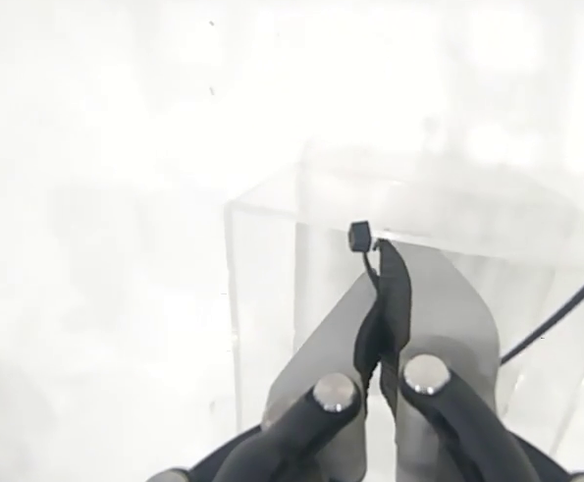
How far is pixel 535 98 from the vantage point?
109mm

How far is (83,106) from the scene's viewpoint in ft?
0.52

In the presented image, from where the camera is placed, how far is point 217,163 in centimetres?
15.0

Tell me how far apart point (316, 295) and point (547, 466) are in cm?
9.9

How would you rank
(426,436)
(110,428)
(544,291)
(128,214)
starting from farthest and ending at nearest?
(110,428) → (128,214) → (544,291) → (426,436)

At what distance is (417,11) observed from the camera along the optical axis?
0.11 metres

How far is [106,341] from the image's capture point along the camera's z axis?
20.4cm

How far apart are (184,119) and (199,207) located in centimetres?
2.8

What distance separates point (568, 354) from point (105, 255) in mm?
172

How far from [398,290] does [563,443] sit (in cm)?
11.1

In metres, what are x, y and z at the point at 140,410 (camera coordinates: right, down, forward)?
(-0.065, 0.078, 0.216)

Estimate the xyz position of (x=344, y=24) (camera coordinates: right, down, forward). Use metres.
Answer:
(0.016, -0.057, 0.120)

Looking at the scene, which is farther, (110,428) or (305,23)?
(110,428)

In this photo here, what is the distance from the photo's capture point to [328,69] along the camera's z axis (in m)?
0.13

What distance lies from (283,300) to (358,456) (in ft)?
0.27

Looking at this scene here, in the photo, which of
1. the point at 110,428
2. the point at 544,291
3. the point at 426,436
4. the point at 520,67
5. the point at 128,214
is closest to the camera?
the point at 426,436

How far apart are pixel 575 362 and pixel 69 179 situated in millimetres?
187

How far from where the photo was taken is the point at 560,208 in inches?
4.61

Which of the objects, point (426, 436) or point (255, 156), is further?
point (255, 156)

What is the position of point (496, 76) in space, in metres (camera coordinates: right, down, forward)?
(0.055, -0.044, 0.111)

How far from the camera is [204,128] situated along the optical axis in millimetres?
147

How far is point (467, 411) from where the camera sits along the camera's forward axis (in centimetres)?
7.3

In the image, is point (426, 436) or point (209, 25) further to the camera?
point (209, 25)
